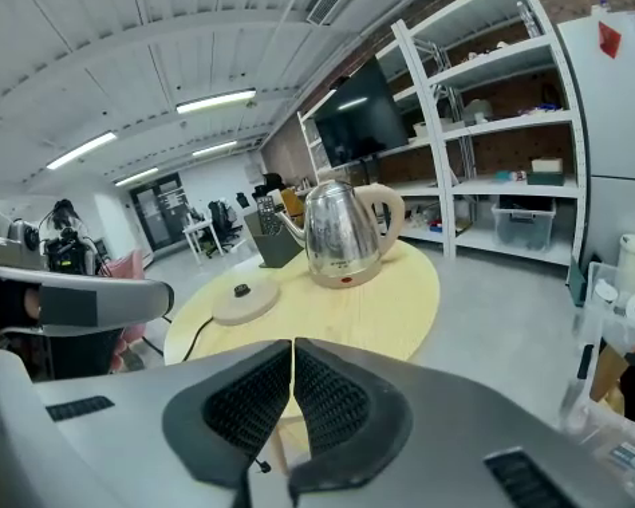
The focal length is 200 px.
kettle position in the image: [344, 235]
